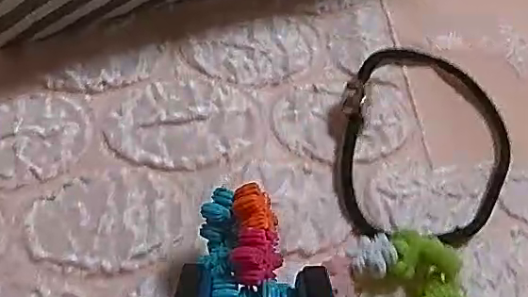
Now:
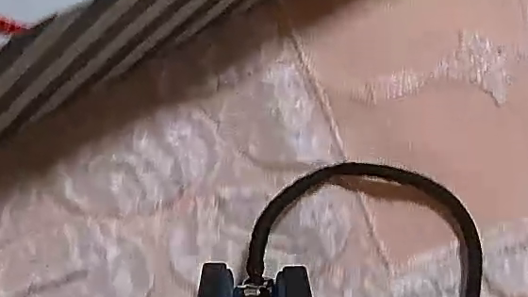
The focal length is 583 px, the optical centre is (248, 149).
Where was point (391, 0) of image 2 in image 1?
out of view
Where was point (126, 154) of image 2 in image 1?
[246, 40]
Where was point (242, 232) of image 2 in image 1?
[329, 116]
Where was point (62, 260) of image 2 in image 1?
[186, 105]
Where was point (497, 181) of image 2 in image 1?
[512, 130]
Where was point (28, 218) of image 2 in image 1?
[160, 68]
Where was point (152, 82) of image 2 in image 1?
out of view
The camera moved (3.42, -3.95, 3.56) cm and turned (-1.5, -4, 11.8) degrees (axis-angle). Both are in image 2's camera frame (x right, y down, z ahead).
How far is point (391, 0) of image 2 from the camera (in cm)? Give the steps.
In image 1: out of view, so can't triangulate
Depth by eye ≈ 16.5 cm
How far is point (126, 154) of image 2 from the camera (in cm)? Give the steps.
In image 1: (246, 40)
Lens distortion: small
Without the rotation = (246, 40) rotated by (1.5, 4, -11.8) degrees = (263, 23)
Parallax in x = 263 − 126 = 137 px
Pixels from centre = 263 − 248 = 15 px
Depth = (focal length × move right − pixels from centre × move ahead) ÷ parallax = (583 × 3.42 − 15 × 3.56) ÷ 137 = (1993.86 − 53.4) ÷ 137 = 1940.46 ÷ 137 = 14.2 cm
